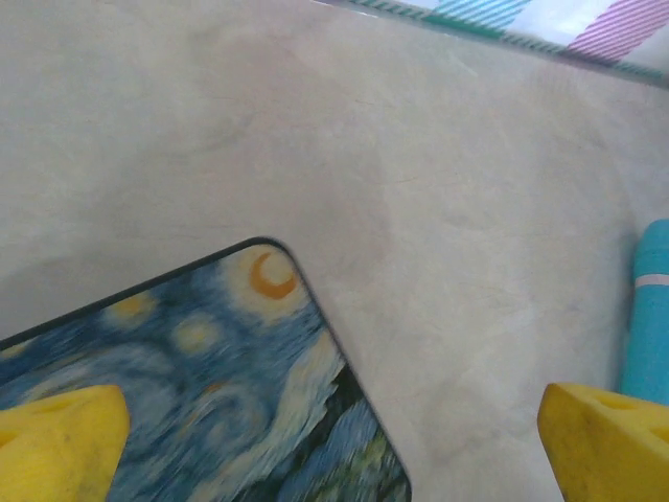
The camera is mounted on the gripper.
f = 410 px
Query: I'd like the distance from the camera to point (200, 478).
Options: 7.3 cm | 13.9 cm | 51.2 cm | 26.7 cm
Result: 13.9 cm
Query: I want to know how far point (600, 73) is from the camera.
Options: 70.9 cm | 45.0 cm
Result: 45.0 cm
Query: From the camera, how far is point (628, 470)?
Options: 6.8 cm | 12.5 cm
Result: 6.8 cm
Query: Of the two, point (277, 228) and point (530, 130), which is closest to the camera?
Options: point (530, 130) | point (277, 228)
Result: point (277, 228)
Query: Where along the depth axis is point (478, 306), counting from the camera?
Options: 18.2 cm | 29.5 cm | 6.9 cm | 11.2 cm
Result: 29.5 cm
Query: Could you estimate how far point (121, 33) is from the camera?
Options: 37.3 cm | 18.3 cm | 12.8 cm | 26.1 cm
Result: 26.1 cm
